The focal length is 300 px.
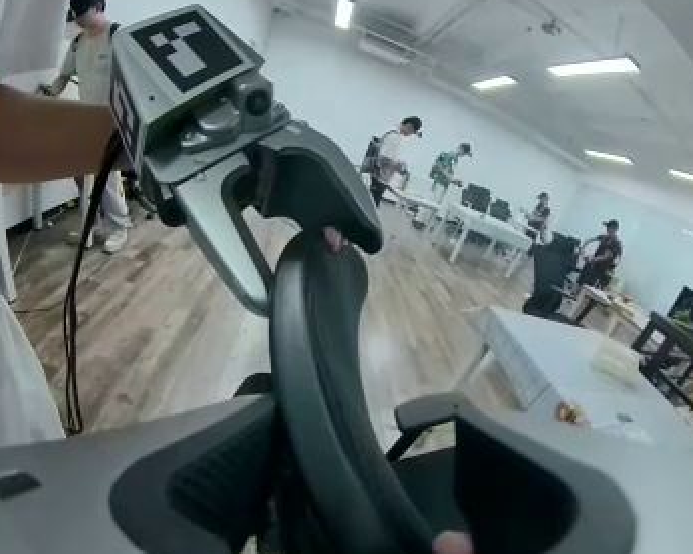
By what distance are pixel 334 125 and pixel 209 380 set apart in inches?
204.10

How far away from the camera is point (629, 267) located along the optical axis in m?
4.26

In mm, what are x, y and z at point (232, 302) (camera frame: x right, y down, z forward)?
(-725, 163, 1877)

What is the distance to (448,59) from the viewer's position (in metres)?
4.58

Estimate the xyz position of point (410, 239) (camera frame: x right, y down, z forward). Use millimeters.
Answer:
(949, -547, 4382)

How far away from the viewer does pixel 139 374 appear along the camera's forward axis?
120.1cm

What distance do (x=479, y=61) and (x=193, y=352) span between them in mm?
6258

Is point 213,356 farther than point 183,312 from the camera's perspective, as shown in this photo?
No

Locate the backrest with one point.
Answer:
(328, 410)

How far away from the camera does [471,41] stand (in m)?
3.94

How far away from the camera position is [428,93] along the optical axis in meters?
4.99

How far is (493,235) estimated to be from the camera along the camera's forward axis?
3980 millimetres

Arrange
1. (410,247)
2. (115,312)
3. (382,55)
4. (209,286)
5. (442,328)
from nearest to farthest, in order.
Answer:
(115,312), (209,286), (442,328), (410,247), (382,55)

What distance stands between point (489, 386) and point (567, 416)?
1302mm

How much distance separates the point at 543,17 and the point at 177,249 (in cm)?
471.1

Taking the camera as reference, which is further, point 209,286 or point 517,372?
point 209,286

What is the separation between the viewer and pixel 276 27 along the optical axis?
4608 mm

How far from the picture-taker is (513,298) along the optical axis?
3665mm
